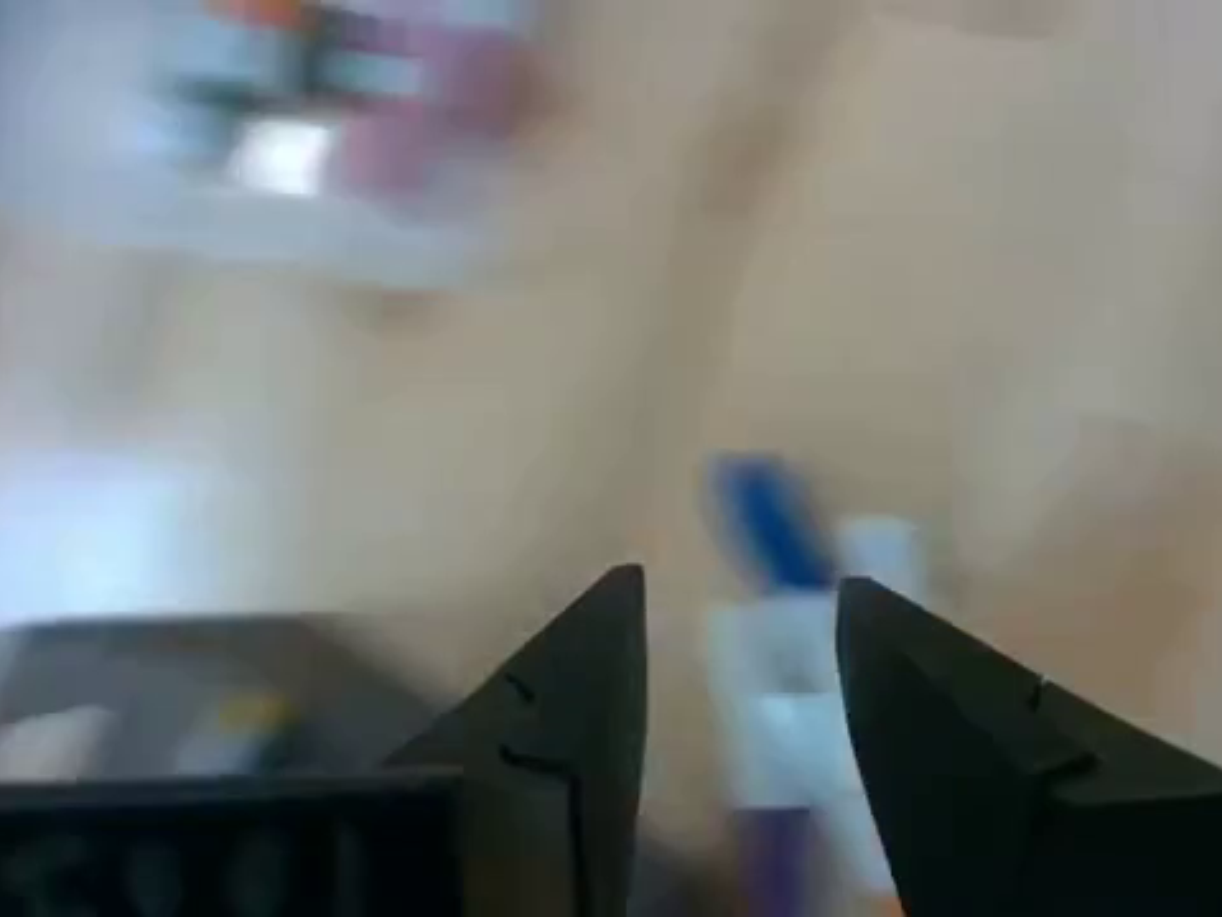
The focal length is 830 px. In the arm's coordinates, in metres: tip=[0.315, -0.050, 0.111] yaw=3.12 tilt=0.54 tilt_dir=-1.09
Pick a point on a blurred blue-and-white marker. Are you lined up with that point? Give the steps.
Blurred blue-and-white marker: at (775, 551)
Where the gripper would land: (833, 586)
Error right in the image ≈ -0.015 m
Error up in the image ≈ 0.010 m
Image right, in the arm's axes = (cos(yaw), sin(yaw)) = (cos(3.12), sin(3.12)) = (-1.000, 0.022)
Image up, in the arm's axes = (-sin(yaw), cos(yaw)) = (-0.022, -1.000)
Move = error right × image right + error up × image up = -0.015 × (-1.000, 0.022) + 0.010 × (-0.022, -1.000) = (0.015, -0.010) m
Goal = tip + move = (0.315, -0.050) + (0.015, -0.010) = (0.330, -0.060) m
Length of the move = √(0.015² + (-0.010)²) = 0.018 m
Lined up (within 0.02 m)? 0.018 < 0.02, so yes
